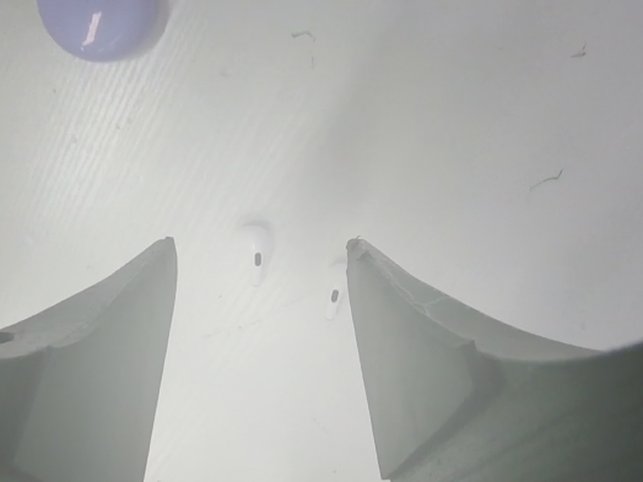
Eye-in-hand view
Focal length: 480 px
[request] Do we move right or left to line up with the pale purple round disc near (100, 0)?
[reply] left
